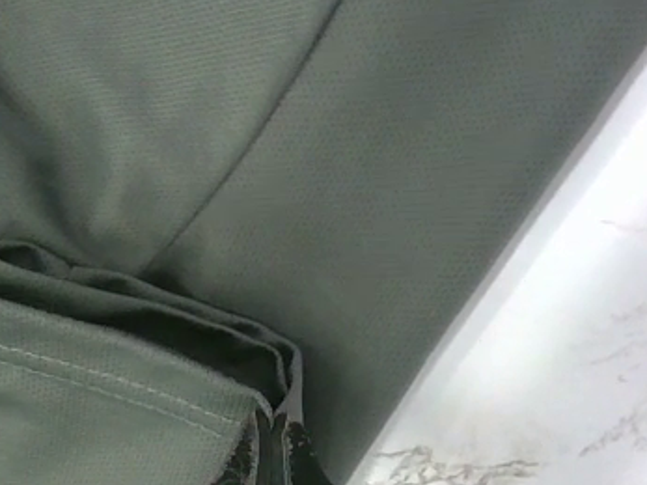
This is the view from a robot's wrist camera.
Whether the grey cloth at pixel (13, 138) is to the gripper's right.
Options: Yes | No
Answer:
No
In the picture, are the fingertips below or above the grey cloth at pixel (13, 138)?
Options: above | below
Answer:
below
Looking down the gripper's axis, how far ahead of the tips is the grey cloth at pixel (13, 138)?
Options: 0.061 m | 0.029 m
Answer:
0.061 m
